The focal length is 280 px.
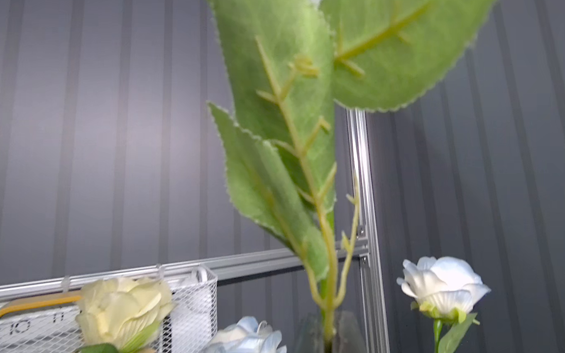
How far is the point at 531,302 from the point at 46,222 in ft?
2.116

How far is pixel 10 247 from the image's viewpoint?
369 mm

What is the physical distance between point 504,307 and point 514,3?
439 mm

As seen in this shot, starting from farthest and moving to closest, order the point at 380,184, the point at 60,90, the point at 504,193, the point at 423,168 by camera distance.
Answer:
1. the point at 380,184
2. the point at 423,168
3. the point at 60,90
4. the point at 504,193

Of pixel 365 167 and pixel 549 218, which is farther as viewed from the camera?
pixel 365 167

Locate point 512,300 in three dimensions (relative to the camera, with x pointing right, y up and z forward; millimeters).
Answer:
(340, -173, 370)

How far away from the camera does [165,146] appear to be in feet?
1.546

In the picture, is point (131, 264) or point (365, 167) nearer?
point (131, 264)

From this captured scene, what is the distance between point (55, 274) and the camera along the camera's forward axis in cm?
38.5

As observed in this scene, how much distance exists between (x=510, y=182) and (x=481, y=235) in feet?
0.295

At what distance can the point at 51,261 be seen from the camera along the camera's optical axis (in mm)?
385

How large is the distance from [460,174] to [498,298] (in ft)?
0.620

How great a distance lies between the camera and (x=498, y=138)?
0.391 m

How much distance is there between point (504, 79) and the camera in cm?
38.7

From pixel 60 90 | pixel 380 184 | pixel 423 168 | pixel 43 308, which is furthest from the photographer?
pixel 380 184

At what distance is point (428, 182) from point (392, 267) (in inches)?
7.38

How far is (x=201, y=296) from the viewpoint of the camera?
368mm

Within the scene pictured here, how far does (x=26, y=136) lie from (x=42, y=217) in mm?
96

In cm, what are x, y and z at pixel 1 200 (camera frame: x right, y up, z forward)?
(-31.4, -2.4, 37.1)

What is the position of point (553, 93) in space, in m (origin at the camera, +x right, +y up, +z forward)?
(0.377, 0.108, 0.332)

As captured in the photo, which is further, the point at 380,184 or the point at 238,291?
the point at 380,184

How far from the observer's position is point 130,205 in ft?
1.430

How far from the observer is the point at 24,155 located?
15.24 inches
